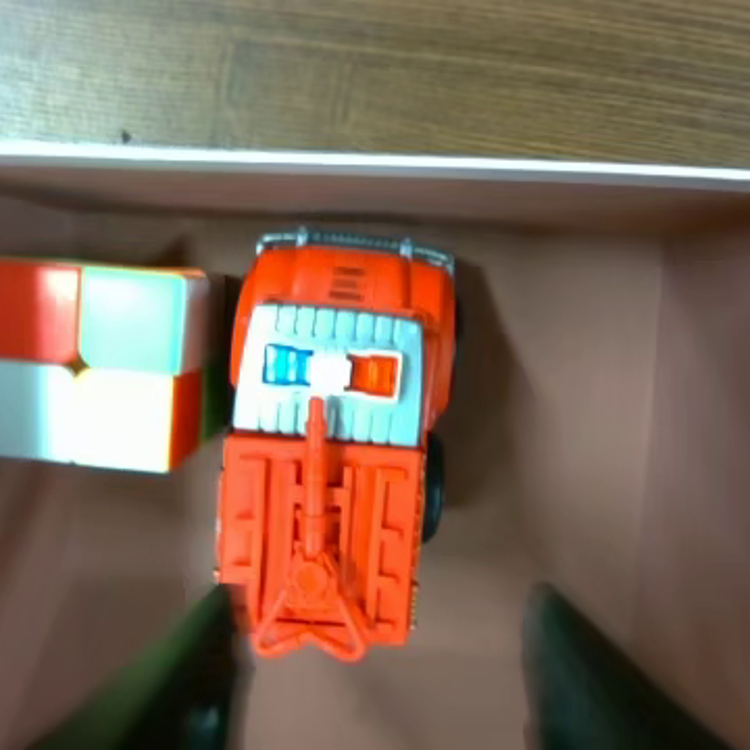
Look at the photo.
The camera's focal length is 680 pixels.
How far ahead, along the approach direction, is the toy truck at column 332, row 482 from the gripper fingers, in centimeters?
Around 4.5 cm.
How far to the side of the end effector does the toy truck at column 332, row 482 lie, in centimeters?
Left by 1.1 cm.
